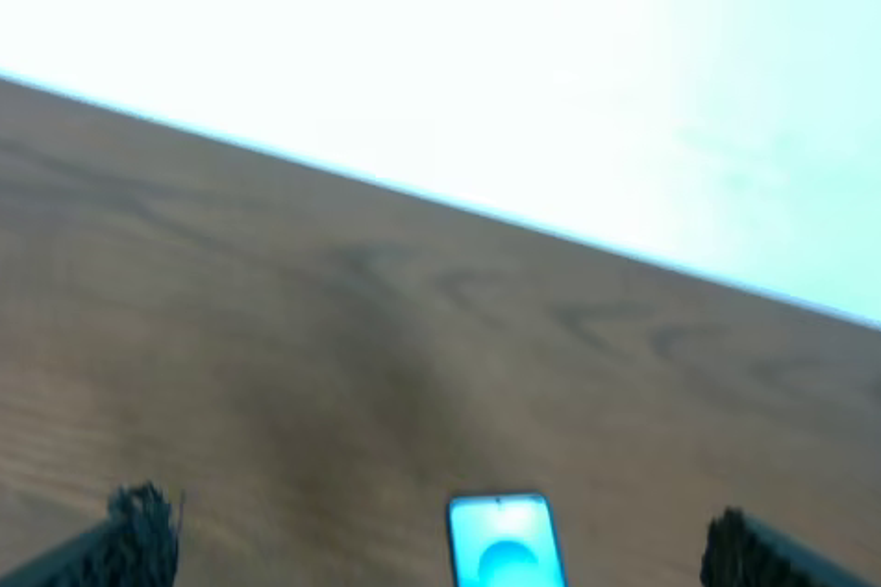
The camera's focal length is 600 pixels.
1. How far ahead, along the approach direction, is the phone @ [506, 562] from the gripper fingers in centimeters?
21.9 cm
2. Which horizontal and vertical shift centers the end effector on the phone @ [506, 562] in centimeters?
4.4 cm to the right, 23.7 cm down
